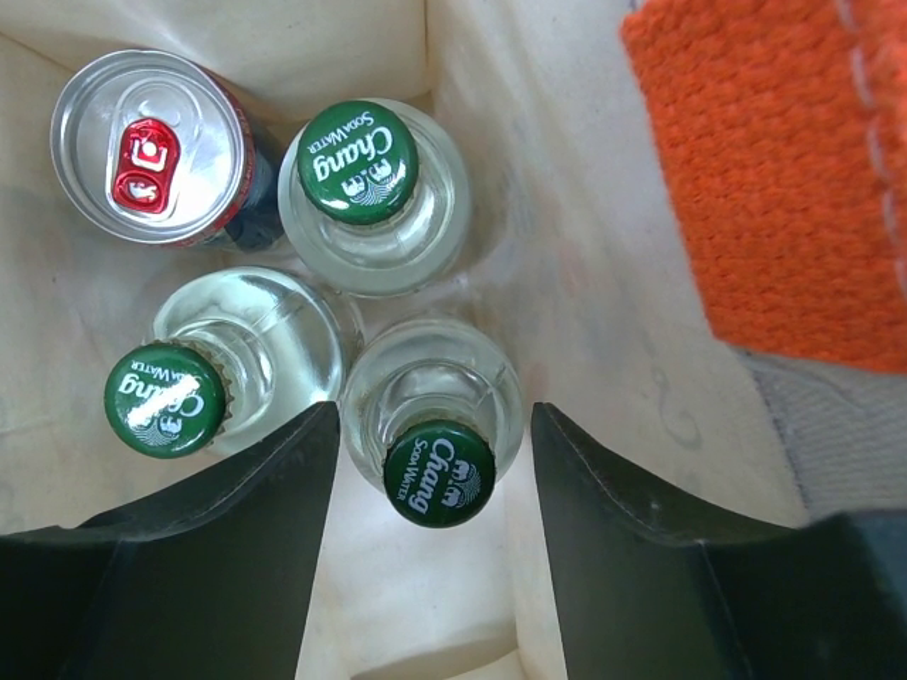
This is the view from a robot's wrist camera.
L/R offset to the can (cm; count left as positive): 7.4
